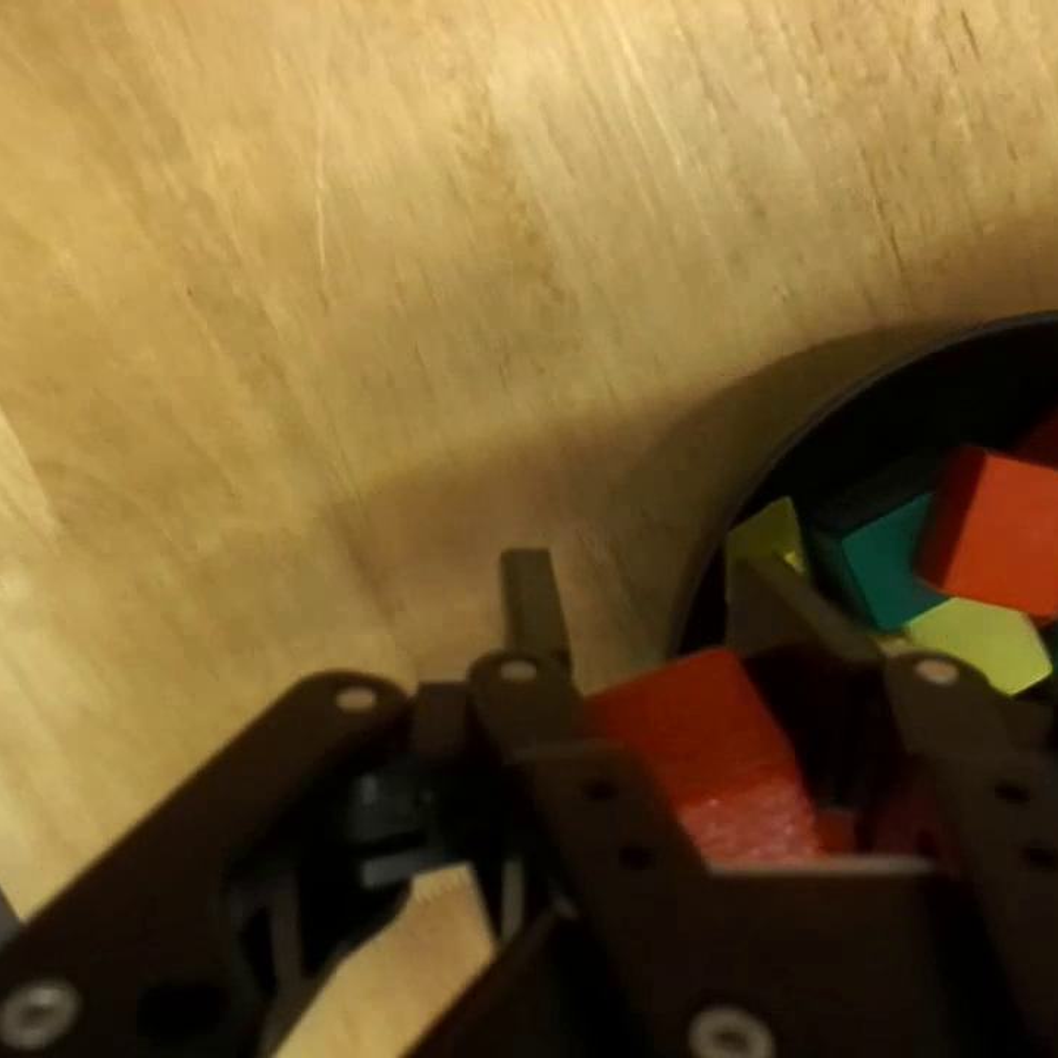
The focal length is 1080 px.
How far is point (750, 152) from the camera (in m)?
0.28
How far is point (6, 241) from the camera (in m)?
0.28
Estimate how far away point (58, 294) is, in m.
0.28
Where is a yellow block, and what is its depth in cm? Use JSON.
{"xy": [972, 629], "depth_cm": 26.8}
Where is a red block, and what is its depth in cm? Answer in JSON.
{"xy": [1017, 509], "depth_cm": 23.8}
